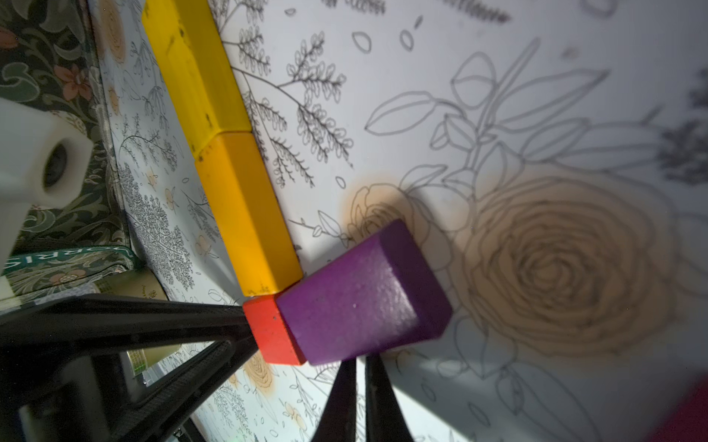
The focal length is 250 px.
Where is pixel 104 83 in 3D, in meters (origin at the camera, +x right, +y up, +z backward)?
(-0.201, 0.104, -0.206)

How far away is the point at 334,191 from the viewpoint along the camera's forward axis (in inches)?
3.46

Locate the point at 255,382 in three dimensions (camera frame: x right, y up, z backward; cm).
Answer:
(-6.9, -10.6, -17.6)

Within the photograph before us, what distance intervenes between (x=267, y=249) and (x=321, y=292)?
1.25 inches

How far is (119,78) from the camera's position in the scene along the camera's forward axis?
0.186 meters

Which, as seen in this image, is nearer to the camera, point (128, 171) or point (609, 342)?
point (609, 342)

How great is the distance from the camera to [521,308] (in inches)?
2.43

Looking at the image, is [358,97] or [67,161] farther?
[67,161]

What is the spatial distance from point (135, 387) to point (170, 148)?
0.125 metres

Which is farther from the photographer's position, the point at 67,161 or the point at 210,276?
the point at 67,161

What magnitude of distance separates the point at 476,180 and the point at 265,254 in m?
0.077

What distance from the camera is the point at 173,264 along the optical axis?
21.9cm

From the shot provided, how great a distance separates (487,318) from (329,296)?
4.5 cm

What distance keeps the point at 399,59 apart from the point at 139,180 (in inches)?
9.77

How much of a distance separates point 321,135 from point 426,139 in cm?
3.7

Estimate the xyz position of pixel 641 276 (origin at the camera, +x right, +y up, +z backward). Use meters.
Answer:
(0.055, -0.010, -0.047)

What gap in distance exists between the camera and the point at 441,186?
6.6cm

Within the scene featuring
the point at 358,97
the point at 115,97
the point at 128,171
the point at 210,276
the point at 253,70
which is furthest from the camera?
the point at 128,171

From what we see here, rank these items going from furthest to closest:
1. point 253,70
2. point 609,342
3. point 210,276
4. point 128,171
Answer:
point 128,171 → point 210,276 → point 253,70 → point 609,342

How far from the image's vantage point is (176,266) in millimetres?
217

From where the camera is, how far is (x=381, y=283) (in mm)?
66

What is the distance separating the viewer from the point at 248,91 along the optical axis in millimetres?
100

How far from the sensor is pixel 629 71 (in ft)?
0.138
